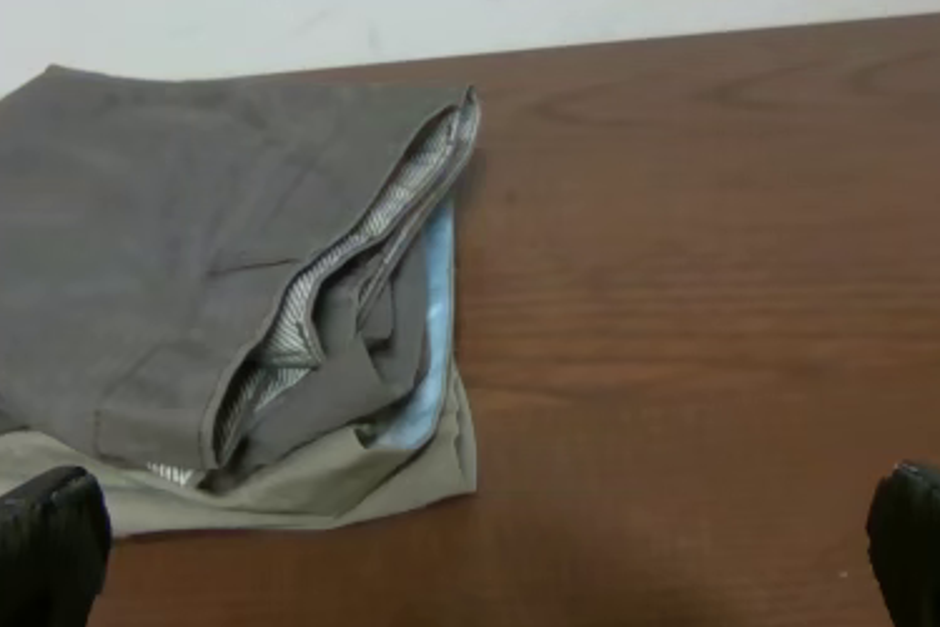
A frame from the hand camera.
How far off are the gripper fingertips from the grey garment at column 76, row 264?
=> 10.3 in
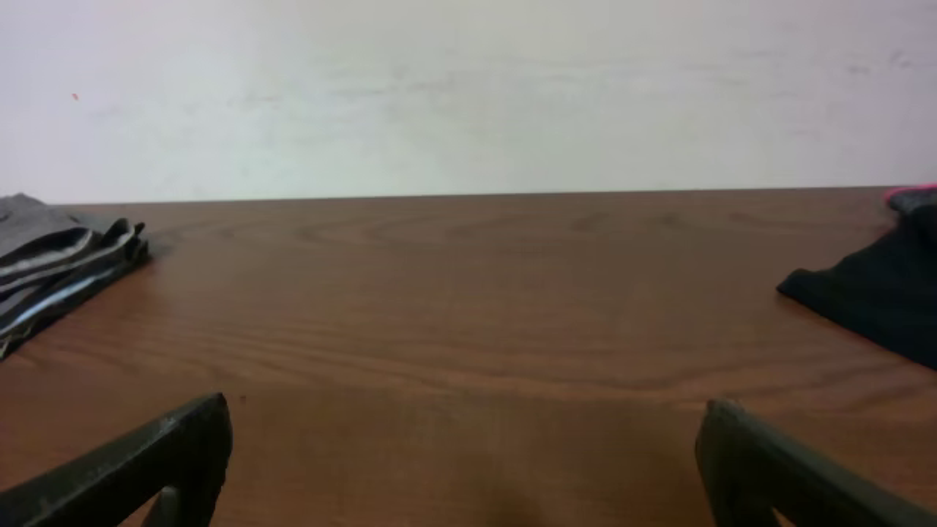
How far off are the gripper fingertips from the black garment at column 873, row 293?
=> 16.3 in
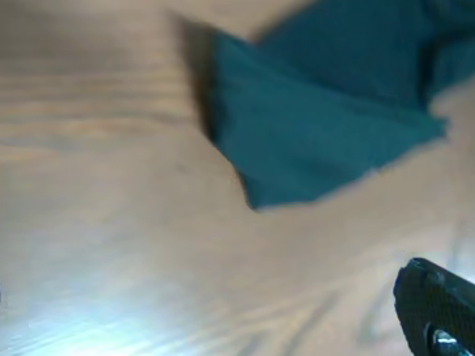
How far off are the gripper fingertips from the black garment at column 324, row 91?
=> 13.6 in
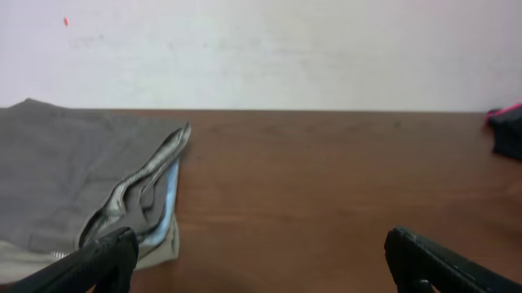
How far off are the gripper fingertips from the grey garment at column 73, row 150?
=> 12.0 in
